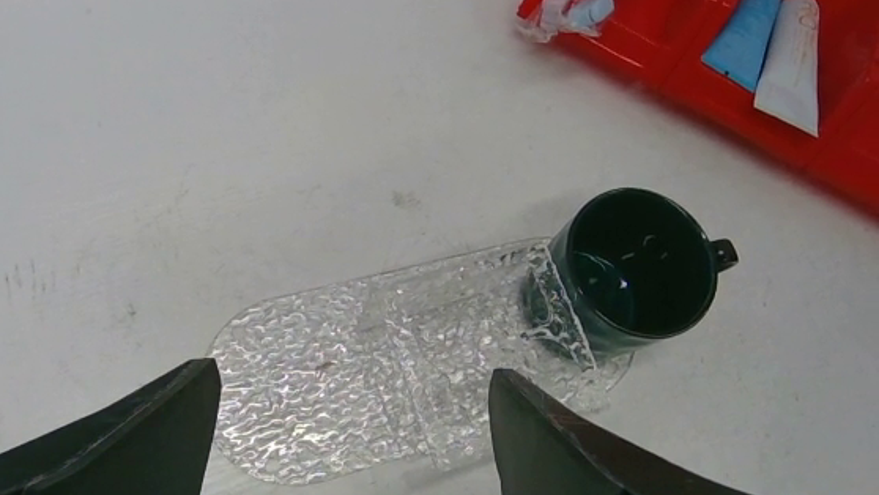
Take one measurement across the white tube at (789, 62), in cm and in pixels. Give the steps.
Physical size: about 3.6 cm
Endpoints: (766, 62), (816, 62)
Size in pixels = 816 - 766 = 50 px
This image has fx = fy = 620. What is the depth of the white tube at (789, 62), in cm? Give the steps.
Depth = focal length * physical size / size in pixels = 620 * 3.6 / 50 = 44.6 cm
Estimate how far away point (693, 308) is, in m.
0.342
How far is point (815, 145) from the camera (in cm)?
44.1
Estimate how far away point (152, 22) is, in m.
0.446
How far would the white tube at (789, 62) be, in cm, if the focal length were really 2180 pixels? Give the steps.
Depth = focal length * physical size / size in pixels = 2180 * 3.6 / 50 = 157.0 cm
